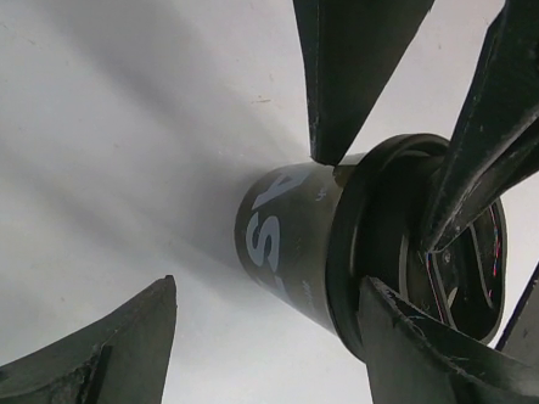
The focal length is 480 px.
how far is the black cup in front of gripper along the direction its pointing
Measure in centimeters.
2.9
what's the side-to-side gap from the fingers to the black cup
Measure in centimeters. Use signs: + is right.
1.9
